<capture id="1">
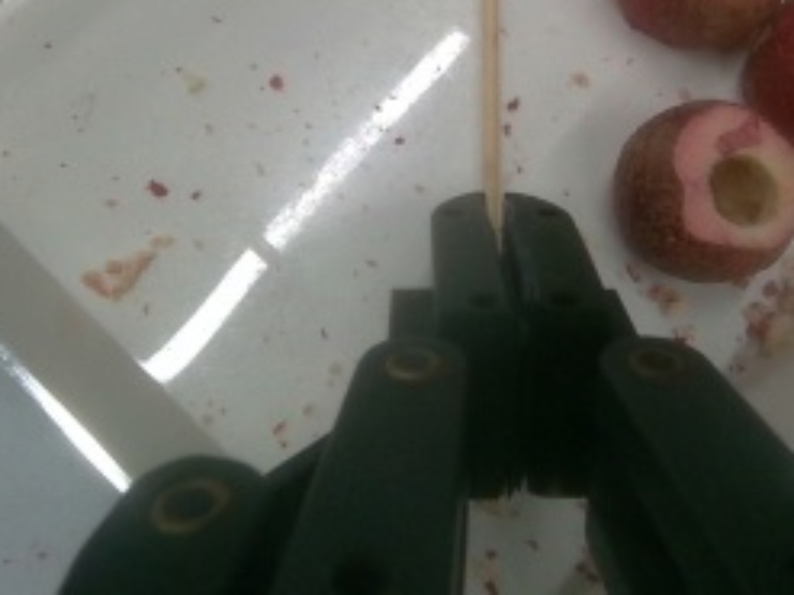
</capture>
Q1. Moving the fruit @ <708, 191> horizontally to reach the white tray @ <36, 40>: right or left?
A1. Left.

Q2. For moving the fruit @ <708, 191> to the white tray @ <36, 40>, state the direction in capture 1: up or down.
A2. Up.

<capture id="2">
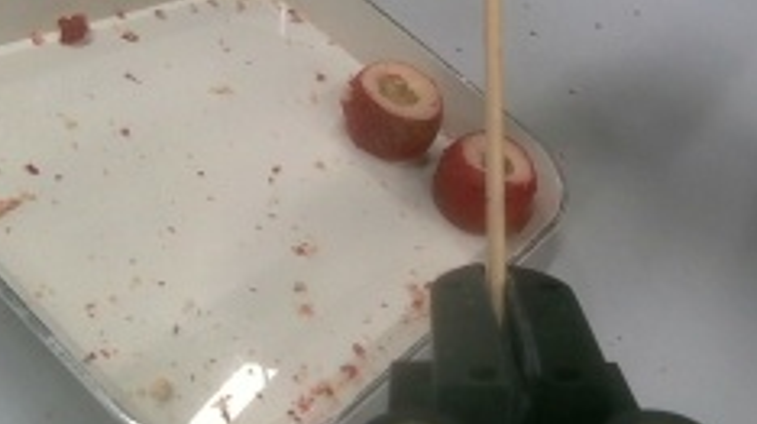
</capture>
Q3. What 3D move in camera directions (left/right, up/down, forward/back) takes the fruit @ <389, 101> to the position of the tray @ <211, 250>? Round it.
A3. Left 4 centimetres, then down 5 centimetres, then back 3 centimetres.

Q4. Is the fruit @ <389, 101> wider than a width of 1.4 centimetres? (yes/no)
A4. Yes.

